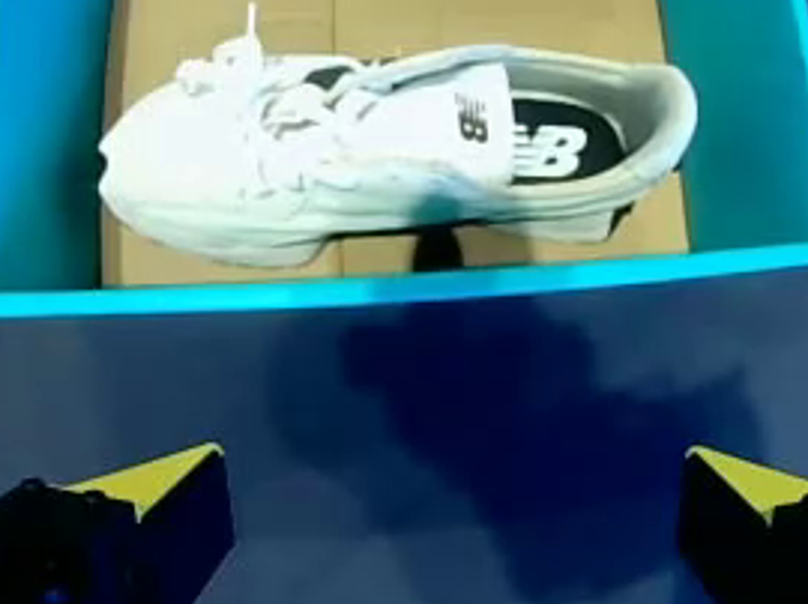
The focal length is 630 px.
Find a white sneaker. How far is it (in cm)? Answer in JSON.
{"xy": [252, 159], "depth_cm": 26.0}
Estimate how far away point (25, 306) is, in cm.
19.5
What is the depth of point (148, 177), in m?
0.270
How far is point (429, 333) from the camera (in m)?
0.352
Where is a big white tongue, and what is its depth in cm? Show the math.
Location: (453, 121)
Edge pixels: (360, 124), (513, 124)
Size in the image = 513 - 360 = 153 px
Actual size ≈ 6.4 cm
Depth = focal length × actual size / size in the image = 630 × 6.4 / 153 = 26.4 cm
